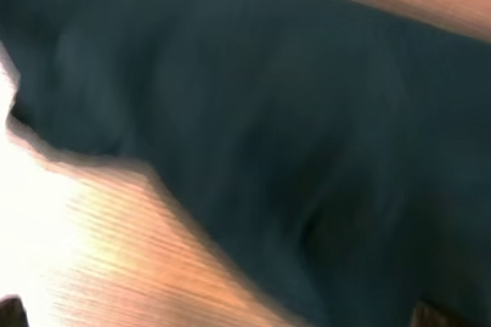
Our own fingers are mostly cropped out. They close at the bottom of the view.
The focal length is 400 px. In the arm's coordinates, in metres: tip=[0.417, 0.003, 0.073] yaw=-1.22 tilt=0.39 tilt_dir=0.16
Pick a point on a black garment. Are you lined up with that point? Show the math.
Black garment: pixel (379, 152)
Spot straight below the gripper: (205, 237)
Offset right in the picture ≈ 0.081 m
Offset up in the picture ≈ 0.040 m
Picture right, in the arm's axes = (cos(yaw), sin(yaw)) = (cos(-1.22), sin(-1.22)) = (0.344, -0.939)
Picture up, in the arm's axes = (-sin(yaw), cos(yaw)) = (0.939, 0.344)
Move = offset right × picture right + offset up × picture up = 0.081 × (0.344, -0.939) + 0.040 × (0.939, 0.344) = (0.065, -0.062) m
New position = tip + move = (0.417, 0.003) + (0.065, -0.062) = (0.482, -0.059) m
Length of the move = √(0.065² + (-0.062)²) = 0.090 m
Lined up (within 0.02 m)? 0.090 ≥ 0.02, so no
